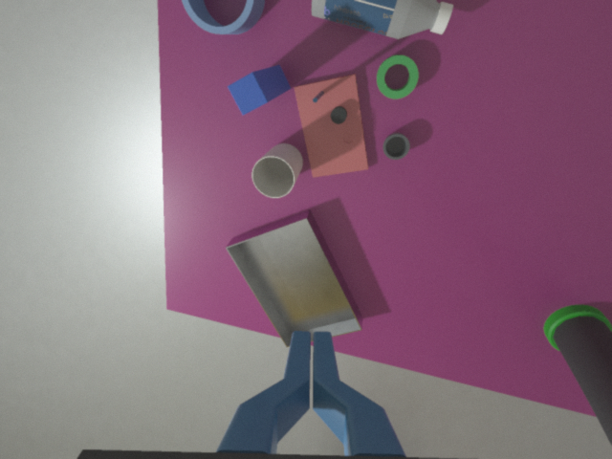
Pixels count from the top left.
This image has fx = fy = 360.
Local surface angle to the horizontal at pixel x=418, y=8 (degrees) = 31
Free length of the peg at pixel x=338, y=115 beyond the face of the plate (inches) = 0.5
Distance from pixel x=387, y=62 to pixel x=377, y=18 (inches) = 2.4
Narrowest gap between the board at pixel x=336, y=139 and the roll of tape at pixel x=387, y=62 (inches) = 1.0
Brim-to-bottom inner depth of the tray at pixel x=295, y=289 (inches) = 1.3
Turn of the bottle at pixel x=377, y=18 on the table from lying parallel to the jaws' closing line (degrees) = 13
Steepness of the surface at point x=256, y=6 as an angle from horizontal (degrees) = 89
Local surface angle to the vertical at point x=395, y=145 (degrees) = 90
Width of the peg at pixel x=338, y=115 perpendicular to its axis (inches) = 0.9
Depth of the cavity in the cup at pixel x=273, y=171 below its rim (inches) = 2.8
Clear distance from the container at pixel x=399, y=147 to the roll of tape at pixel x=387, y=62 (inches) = 1.8
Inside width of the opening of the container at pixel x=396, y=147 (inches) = 1.1
